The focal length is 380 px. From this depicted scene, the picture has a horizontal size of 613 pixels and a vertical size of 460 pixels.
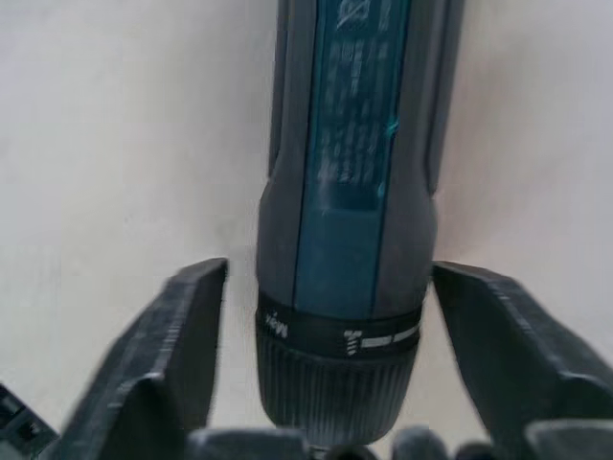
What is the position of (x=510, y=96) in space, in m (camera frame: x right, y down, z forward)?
(0.045, -0.029, 0.083)

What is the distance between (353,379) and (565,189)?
2.61 inches

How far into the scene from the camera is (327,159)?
0.072m

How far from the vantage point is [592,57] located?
0.265 feet

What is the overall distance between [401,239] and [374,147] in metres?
0.020

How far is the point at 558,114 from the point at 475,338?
0.054m

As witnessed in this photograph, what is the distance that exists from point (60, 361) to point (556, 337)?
0.131 meters

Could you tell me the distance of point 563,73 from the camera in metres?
0.082

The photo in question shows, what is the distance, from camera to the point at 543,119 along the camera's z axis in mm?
85

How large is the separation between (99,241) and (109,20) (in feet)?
0.184

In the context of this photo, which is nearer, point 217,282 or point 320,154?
point 320,154

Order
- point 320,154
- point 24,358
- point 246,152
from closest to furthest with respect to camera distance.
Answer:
point 320,154 → point 246,152 → point 24,358

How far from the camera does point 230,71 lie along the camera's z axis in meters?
0.088

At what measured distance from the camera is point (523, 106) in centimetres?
8.4

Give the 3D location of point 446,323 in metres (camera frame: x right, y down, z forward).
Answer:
(0.035, 0.024, 0.095)

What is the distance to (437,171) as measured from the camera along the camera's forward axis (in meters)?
0.082

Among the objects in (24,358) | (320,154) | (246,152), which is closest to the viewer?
(320,154)

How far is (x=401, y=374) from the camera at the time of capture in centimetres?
8.7

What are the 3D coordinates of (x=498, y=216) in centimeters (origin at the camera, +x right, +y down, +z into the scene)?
(4.5, -0.3, 8.9)

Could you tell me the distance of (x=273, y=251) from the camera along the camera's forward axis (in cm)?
8.3

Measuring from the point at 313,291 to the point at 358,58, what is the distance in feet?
0.150

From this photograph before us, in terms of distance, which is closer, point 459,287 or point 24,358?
point 459,287
